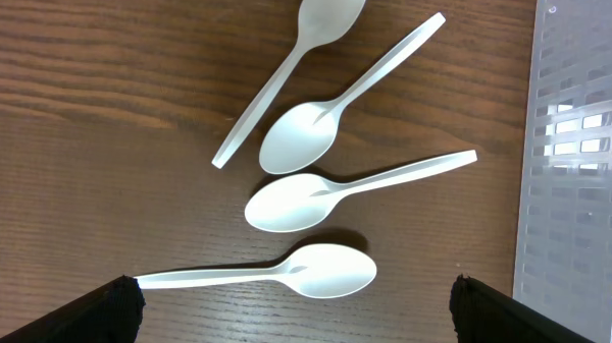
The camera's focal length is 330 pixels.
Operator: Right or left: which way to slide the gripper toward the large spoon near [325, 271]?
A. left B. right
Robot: B
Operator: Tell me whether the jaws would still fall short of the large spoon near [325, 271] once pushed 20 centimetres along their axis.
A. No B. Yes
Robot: A
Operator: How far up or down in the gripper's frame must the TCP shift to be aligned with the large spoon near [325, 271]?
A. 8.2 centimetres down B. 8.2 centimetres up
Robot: A
